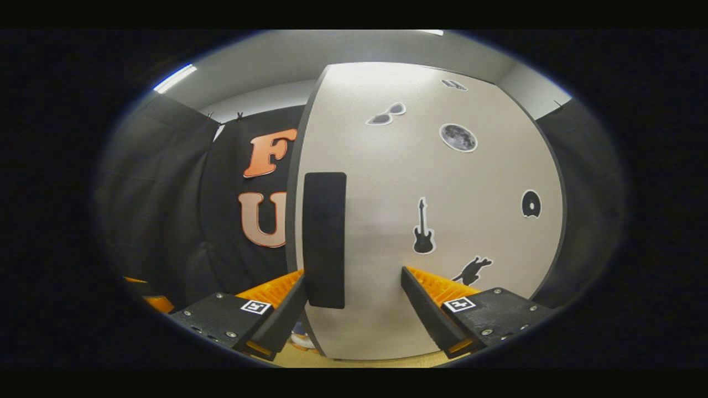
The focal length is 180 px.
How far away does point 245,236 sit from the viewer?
840 mm

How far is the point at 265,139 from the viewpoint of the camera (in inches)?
36.14

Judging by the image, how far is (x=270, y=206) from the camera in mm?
893

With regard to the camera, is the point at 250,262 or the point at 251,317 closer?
the point at 251,317

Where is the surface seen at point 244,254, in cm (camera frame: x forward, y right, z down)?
(82.6, -62.9, 33.2)

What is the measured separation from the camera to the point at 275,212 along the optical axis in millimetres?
897

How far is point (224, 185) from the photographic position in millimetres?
807

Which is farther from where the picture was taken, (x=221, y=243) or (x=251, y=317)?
(x=221, y=243)

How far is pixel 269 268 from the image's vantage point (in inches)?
34.29

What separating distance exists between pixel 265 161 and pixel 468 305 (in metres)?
1.087

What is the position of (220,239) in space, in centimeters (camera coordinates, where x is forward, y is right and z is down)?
(76.7, -76.2, 22.9)

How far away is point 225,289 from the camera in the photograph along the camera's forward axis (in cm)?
74.4

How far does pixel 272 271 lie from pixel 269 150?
0.809 metres

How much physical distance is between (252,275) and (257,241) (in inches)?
9.77

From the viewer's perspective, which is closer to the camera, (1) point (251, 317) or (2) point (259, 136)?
(1) point (251, 317)

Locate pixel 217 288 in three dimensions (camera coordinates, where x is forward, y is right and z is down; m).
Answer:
(0.723, -0.859, 0.603)

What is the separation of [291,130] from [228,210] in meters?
0.665

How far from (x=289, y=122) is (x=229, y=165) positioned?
497 mm

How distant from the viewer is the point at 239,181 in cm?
84.6

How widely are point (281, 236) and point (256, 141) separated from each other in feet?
2.193

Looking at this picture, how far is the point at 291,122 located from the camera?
998 mm
